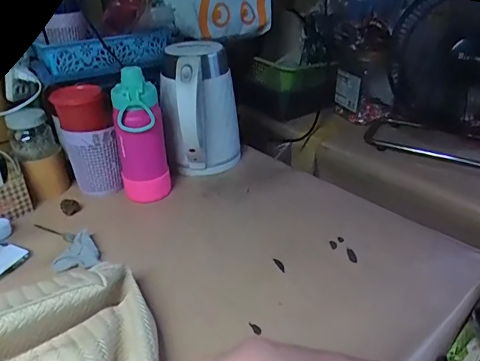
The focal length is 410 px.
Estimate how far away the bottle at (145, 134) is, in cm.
64.7
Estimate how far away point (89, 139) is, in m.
0.636
